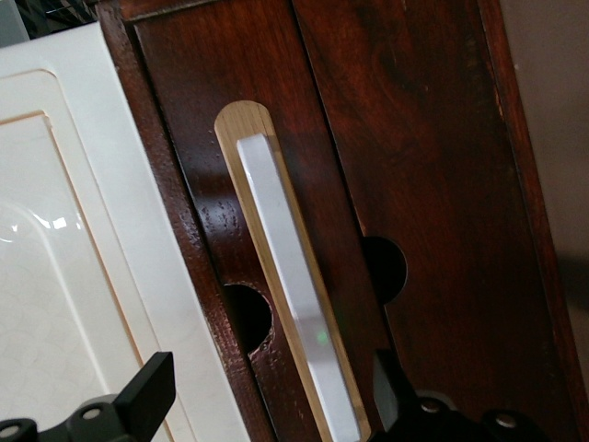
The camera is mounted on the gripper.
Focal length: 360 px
Query: How much left-right adjustment before the fingers are lined up with the handle located at (284, 249)? Tell me briefly.
Result: Maybe 0.7 centimeters right.
Query: In the end effector's frame, where vertically is the handle located at (284, 249) compared with the gripper's line of pointing? Tell me briefly.
Result: Move 4.2 centimeters up.
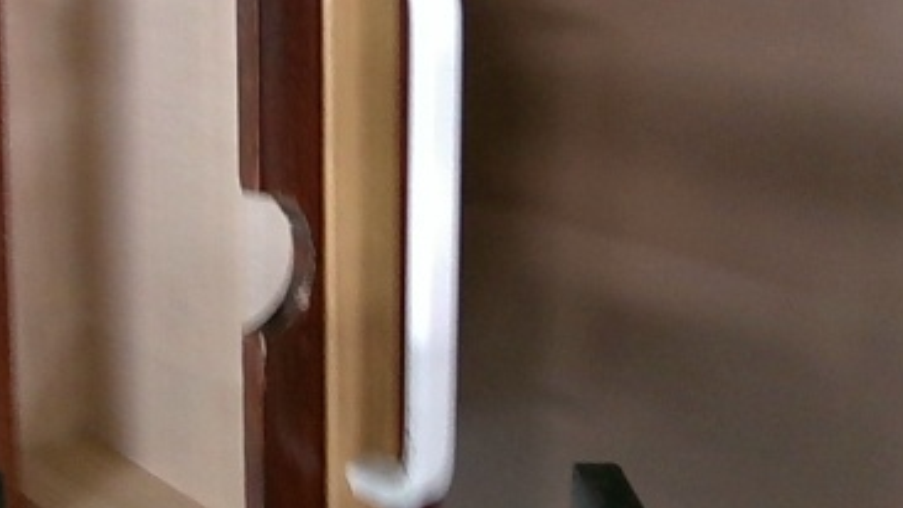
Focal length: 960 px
Query: How much left-right adjustment before the fingers are lined up with the white bar handle located at (428, 215)? Tell me briefly.
Result: Maybe 3.5 centimeters right.
Query: In the end effector's frame, where vertically is the white bar handle located at (428, 215) compared with the gripper's line of pointing? Tell me briefly.
Result: Move 0.8 centimeters up.
